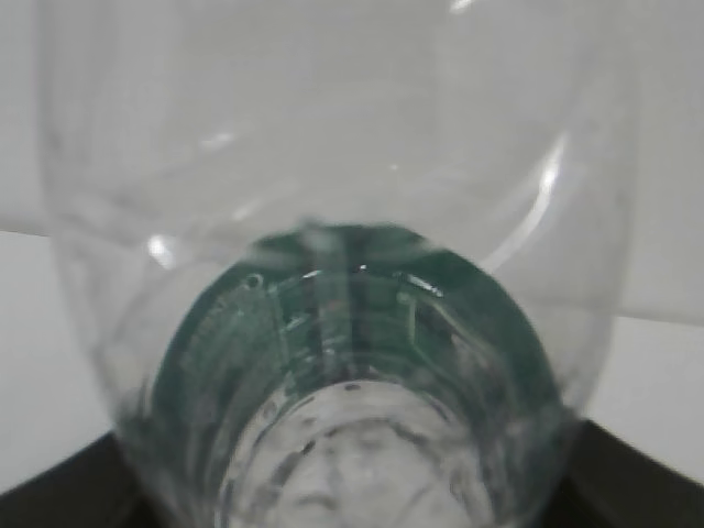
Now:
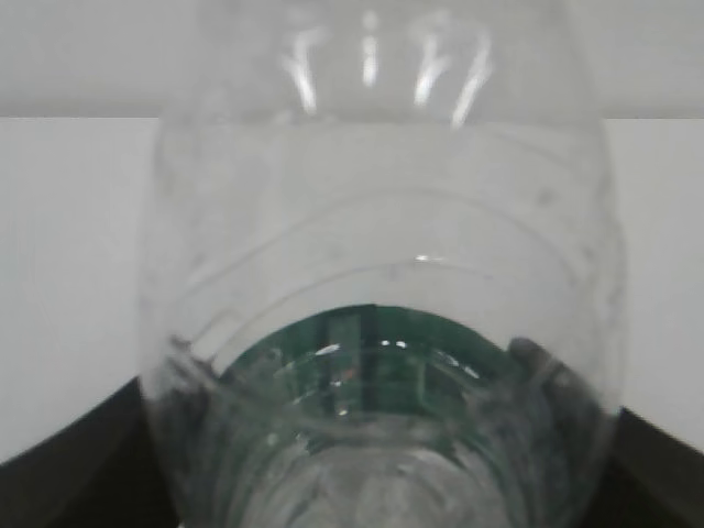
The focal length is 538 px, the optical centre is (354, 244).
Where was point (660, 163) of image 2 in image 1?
[628, 357]
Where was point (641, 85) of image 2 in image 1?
[627, 295]
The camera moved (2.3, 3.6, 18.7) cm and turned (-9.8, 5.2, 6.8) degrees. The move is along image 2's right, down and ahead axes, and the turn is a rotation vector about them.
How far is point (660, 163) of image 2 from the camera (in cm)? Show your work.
Same point in image 1: (628, 357)
Lens distortion: small
With the camera's turn undone = (628, 357) rotated by (9.8, -5.2, -6.8) degrees = (571, 233)
Parallax in x = 571 − 660 = -89 px
Pixels from centre = 571 − 354 = 217 px
Depth = (focal length × move right − pixels from centre × move ahead) ÷ parallax = (538 × 2.3 − 217 × 18.7) ÷ (-89) = (1237.4 − 4057.9) ÷ (-89) = -2820.5 ÷ (-89) = 31.7 cm
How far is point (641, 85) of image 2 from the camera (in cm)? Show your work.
Same point in image 1: (627, 295)
Lens distortion: small
With the camera's turn undone = (627, 295) rotated by (9.8, -5.2, -6.8) degrees = (568, 174)
Parallax in y = 174 − 85 = 89 px
Pixels from centre = 174 − 244 = -70 px
Depth = (focal length × move down − pixels from centre × move ahead) ÷ parallax = (538 × 3.6 − (-70) × 18.7) ÷ 89 = (1936.8 − (-1309)) ÷ 89 = 3245.8 ÷ 89 = 36.5 cm
